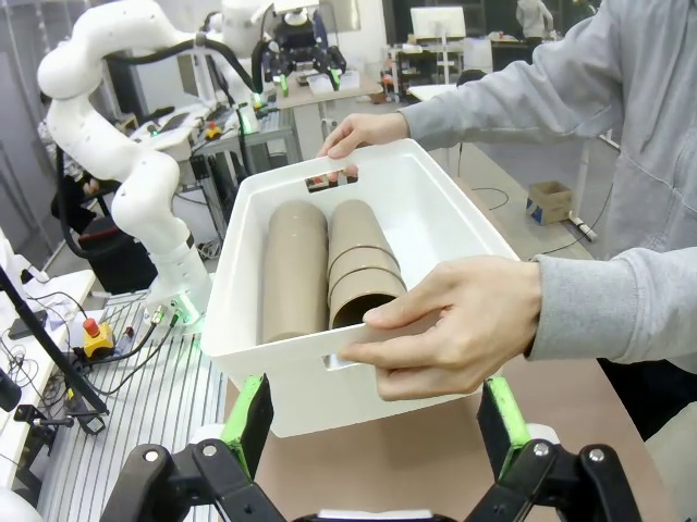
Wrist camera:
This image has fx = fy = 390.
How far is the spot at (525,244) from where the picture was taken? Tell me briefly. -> The estimated depth of the spot at (525,244) from the camera is 226 cm.
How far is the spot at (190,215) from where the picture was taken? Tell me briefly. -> The estimated depth of the spot at (190,215) from the camera is 238 cm.
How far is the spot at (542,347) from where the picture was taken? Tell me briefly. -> The estimated depth of the spot at (542,347) from the camera is 24 cm.
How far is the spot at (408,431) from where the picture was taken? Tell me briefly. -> The estimated depth of the spot at (408,431) from the camera is 51 cm.
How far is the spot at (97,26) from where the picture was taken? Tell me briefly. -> The estimated depth of the spot at (97,26) from the camera is 50 cm.
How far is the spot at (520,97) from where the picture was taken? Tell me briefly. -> The estimated depth of the spot at (520,97) from the camera is 52 cm.
